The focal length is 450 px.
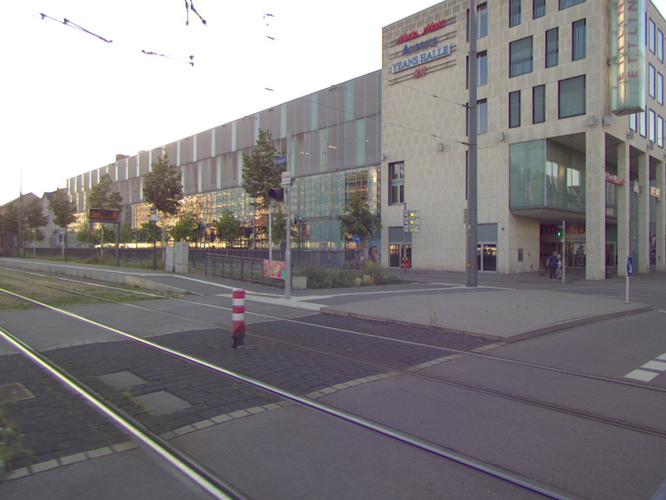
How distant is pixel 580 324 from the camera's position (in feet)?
28.1

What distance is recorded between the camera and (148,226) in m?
66.8

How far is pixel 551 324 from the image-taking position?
8.11m

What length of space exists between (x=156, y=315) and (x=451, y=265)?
29.1 m

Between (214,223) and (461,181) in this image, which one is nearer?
(461,181)

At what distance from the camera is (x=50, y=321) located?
8.56m

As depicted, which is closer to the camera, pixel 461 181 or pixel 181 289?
pixel 181 289

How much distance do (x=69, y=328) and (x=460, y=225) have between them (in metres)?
30.8

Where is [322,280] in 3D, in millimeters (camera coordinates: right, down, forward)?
(-414, 1134, 17507)

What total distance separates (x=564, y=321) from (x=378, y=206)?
3287cm

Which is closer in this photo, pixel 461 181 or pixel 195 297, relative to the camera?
pixel 195 297

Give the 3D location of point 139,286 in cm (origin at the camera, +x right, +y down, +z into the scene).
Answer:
(-690, 126, 1602)

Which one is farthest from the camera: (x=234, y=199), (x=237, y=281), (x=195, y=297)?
(x=234, y=199)

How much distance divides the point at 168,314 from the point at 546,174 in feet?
93.1

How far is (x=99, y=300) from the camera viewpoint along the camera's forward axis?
12.1 metres

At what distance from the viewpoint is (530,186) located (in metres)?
31.3

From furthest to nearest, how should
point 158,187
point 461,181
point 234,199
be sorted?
point 234,199 > point 461,181 > point 158,187

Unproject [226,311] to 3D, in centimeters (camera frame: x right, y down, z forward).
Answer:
(-235, 131, 991)

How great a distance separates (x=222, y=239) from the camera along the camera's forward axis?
59073 millimetres

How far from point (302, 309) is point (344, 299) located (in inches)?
74.9

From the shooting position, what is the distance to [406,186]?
126 feet

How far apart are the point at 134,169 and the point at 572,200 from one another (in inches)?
2767

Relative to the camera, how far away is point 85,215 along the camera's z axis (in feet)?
86.1
